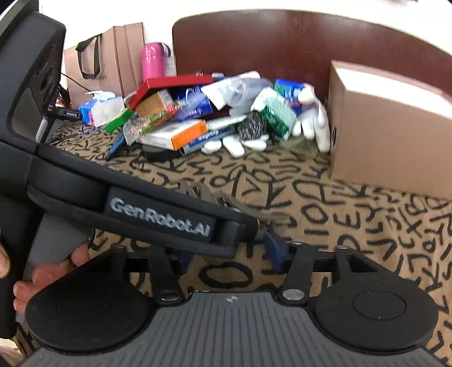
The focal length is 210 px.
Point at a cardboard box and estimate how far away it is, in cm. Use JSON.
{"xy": [171, 135], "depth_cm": 27.7}
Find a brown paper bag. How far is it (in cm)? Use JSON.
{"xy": [106, 61], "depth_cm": 45.8}
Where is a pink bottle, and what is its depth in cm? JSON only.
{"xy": [152, 61], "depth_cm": 47.8}
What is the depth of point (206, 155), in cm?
30.2
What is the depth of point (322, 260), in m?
0.08
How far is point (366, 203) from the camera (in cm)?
20.7
